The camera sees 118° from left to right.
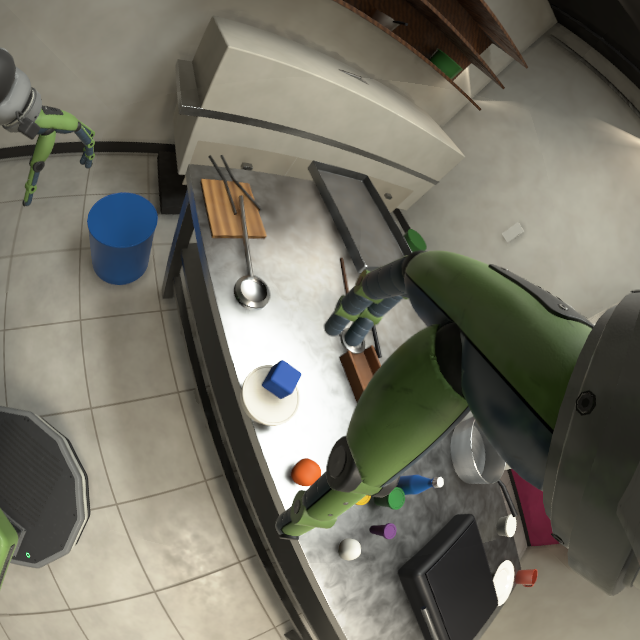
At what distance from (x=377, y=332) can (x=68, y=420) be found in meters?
1.390

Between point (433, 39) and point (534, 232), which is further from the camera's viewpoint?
point (534, 232)

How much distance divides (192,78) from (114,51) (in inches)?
24.76

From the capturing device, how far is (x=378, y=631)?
0.540 meters

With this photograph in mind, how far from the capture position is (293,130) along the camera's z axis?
1.482 m

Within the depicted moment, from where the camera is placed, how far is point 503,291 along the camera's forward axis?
69 millimetres

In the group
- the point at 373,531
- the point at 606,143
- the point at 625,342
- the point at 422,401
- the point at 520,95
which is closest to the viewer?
the point at 625,342

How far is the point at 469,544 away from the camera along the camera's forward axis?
0.718 m

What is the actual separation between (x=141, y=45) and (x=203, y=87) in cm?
74.4

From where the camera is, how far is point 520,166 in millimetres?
2172

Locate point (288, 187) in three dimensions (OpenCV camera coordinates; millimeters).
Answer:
(-125, -524, 1146)

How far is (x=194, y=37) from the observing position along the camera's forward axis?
1222mm

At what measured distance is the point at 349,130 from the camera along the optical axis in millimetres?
1603

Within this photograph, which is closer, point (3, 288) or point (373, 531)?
point (373, 531)

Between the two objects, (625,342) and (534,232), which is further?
(534,232)

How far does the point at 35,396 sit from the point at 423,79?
3491 mm

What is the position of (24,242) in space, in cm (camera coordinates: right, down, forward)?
(-168.2, -44.1, 115.2)

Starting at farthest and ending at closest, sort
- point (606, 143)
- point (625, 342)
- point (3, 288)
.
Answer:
point (606, 143)
point (3, 288)
point (625, 342)

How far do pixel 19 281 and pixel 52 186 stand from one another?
742 mm

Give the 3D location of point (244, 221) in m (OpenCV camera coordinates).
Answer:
(-0.231, -0.301, 0.896)

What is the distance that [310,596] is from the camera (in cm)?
84.1

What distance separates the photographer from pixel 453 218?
2.838m

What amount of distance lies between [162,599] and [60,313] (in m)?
1.457
